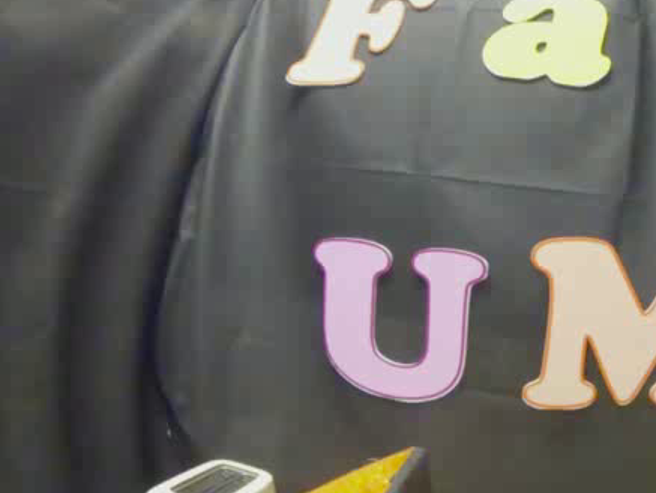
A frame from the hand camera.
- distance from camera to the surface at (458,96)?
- 0.808 meters
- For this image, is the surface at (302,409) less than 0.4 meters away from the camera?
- no
